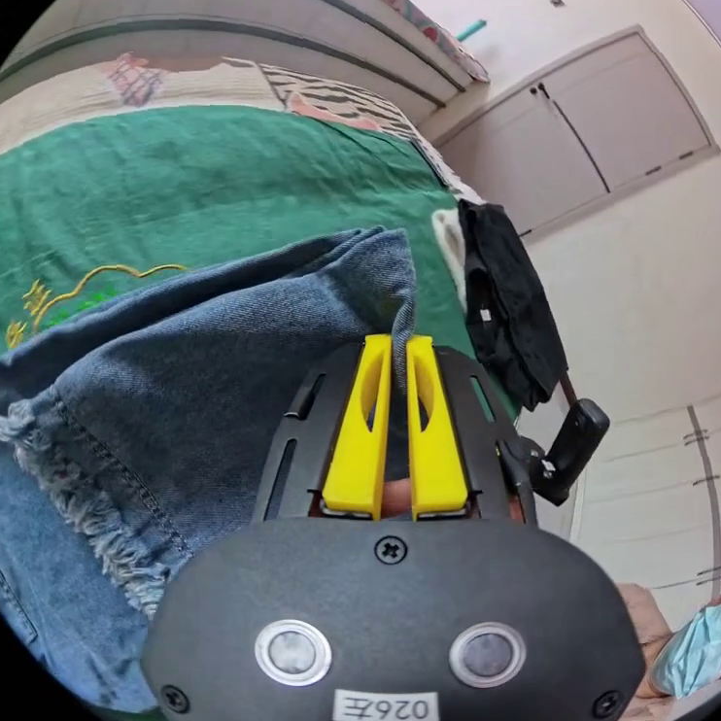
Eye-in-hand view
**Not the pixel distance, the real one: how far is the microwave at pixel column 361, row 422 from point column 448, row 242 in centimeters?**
I don't see a microwave.

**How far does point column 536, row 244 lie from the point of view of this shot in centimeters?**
About 179.7 centimeters from the camera.

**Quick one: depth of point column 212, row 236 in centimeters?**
The depth is 25.3 centimeters.

